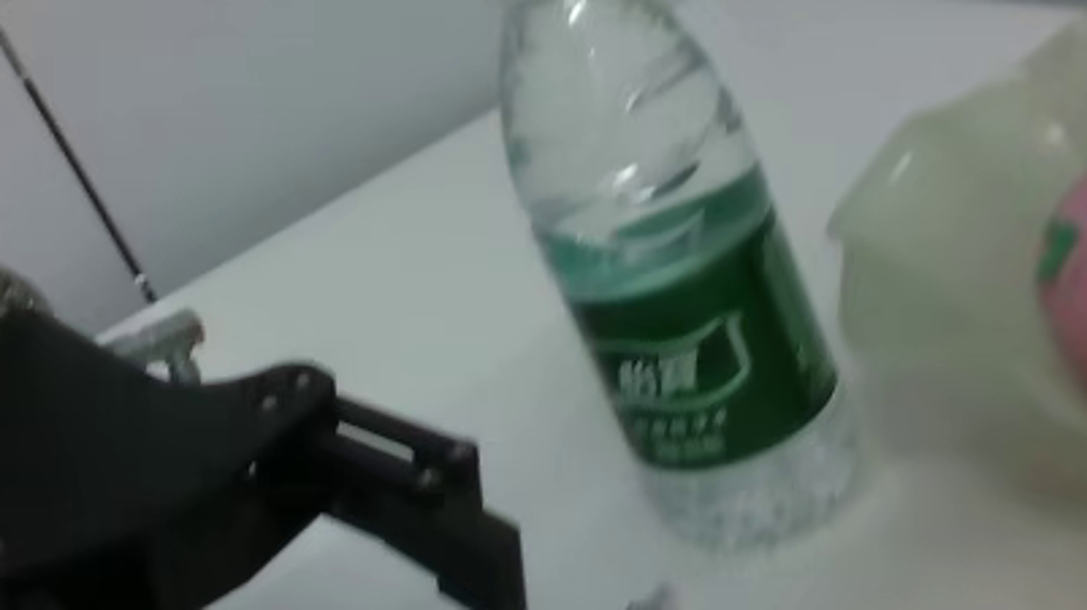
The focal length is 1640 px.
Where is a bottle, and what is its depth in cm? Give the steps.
Position in the image: (630, 150)
Opposite edges: (542, 252), (757, 160)
Apparent span = sqrt((757 - 542)^2 + (252 - 160)^2) = 234 px
Real span: about 5.7 cm
Distance = focal length * real span / apparent span = 1640 * 5.7 / 234 = 39.9 cm
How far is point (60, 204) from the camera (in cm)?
82.1
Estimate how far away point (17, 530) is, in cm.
30.4
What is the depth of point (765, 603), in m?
0.409
